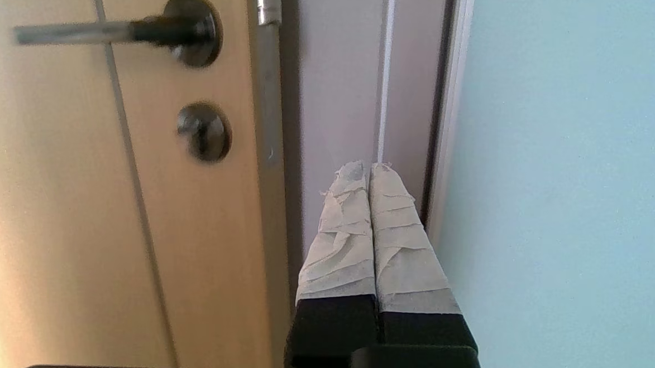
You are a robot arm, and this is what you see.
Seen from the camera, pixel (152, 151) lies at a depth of 340 millimeters.
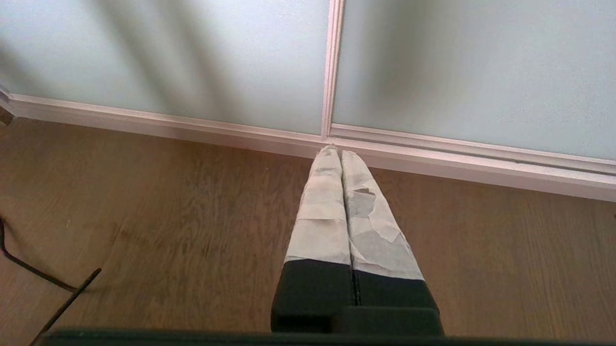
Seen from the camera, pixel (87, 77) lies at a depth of 648 millimeters.
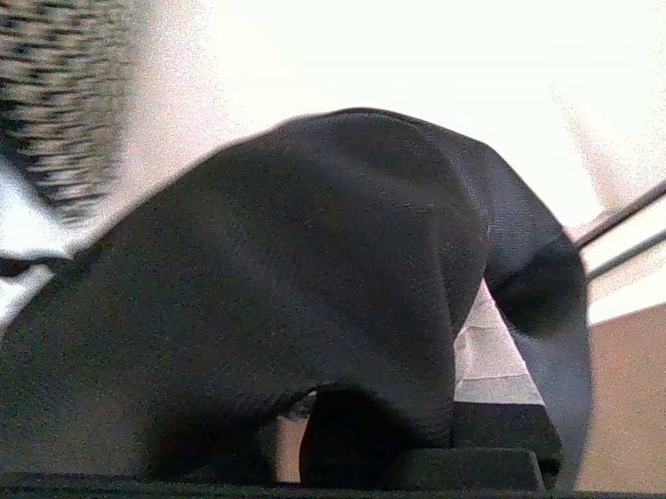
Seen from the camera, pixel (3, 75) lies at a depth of 317 millimeters.
